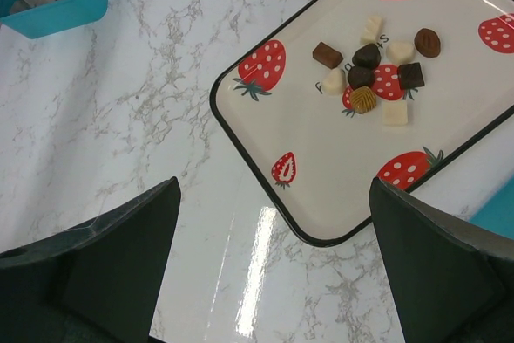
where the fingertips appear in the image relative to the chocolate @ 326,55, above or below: below
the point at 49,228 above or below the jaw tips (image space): below
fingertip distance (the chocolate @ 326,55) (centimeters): 31
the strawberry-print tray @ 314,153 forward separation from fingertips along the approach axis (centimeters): 17
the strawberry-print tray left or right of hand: right
